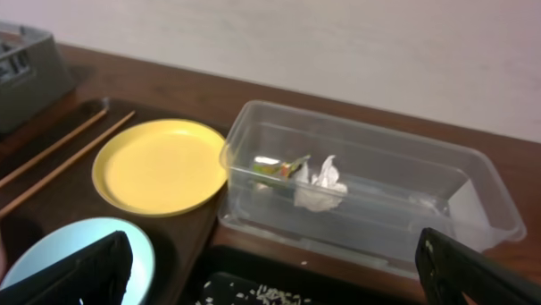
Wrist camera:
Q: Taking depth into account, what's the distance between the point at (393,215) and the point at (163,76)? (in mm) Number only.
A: 531
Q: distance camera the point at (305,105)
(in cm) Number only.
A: 59.8
